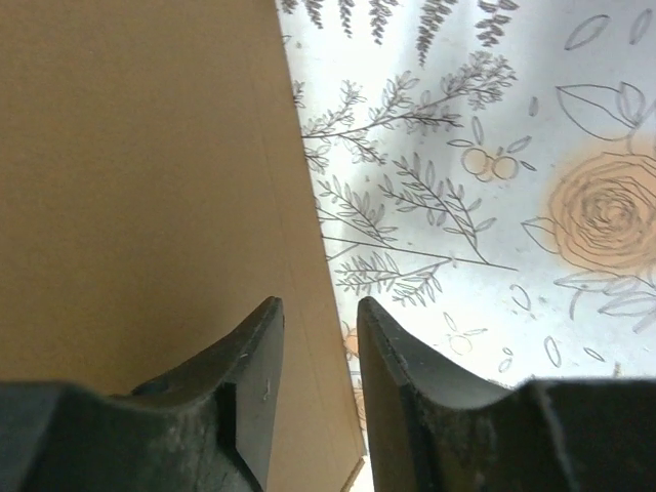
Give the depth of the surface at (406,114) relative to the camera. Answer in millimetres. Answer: 167 mm
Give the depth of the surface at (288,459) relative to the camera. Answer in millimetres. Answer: 170 mm
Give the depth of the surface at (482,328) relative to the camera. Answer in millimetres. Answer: 180 mm
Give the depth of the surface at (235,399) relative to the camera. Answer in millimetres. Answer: 74 mm
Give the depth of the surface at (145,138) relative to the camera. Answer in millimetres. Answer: 116 mm
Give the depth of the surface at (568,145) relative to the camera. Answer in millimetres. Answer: 146 mm
